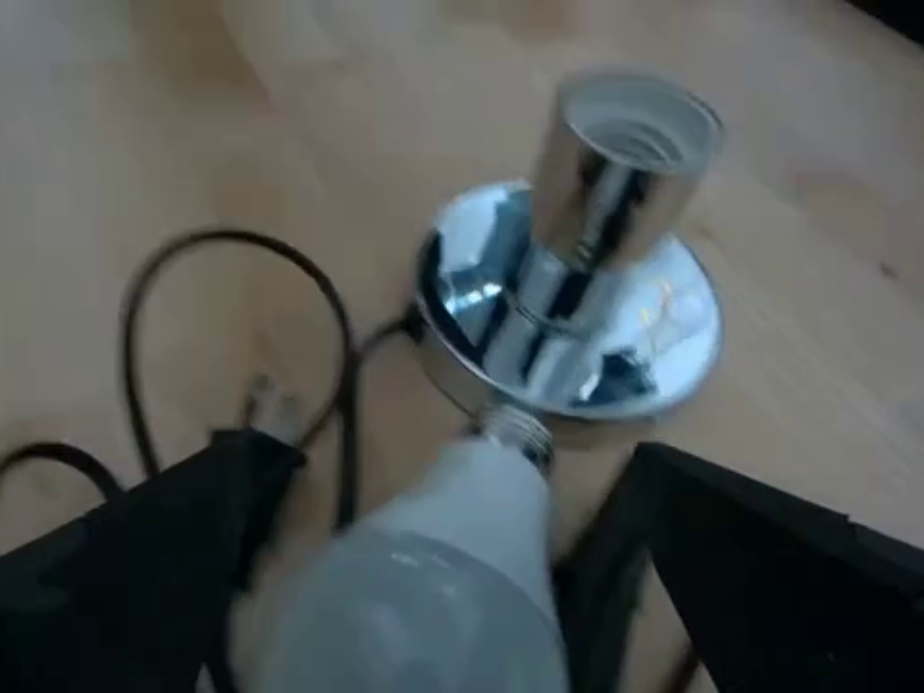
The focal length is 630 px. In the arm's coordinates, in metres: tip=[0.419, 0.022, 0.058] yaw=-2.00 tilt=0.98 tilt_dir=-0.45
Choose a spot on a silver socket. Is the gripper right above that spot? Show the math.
Silver socket: at (578, 251)
Going straight down, the gripper lands at: (412, 567)
Error right in the image ≈ 0.044 m
Error up in the image ≈ 0.071 m
Image right, in the arm's axes = (cos(yaw), sin(yaw)) = (cos(-2.00), sin(-2.00)) = (-0.416, -0.909)
Image up, in the arm's axes = (-sin(yaw), cos(yaw)) = (0.909, -0.416)
Move = error right * image right + error up * image up = 0.044 * (-0.416, -0.909) + 0.071 * (0.909, -0.416) = (0.046, -0.070) m
New position = tip + move = (0.419, 0.022) + (0.046, -0.070) = (0.465, -0.048) m
Distance to move = sqrt(0.046^2 + (-0.070)^2) = 0.084 m
Lined up (within 0.02 m)? 0.084 >= 0.02, so no
